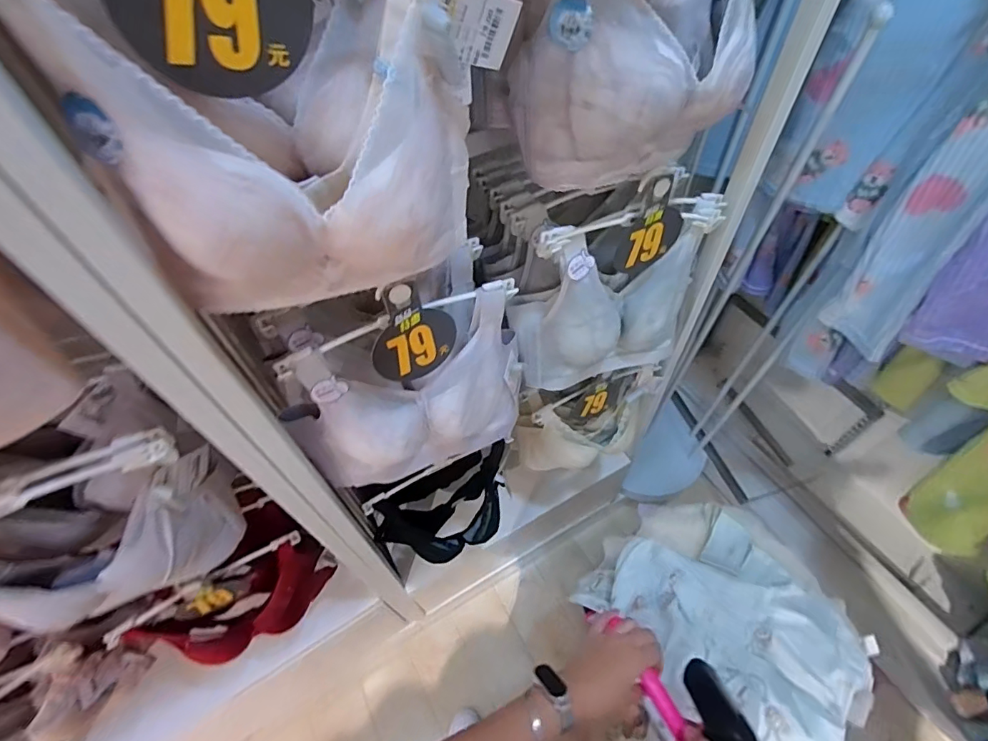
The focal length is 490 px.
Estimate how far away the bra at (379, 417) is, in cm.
62.6
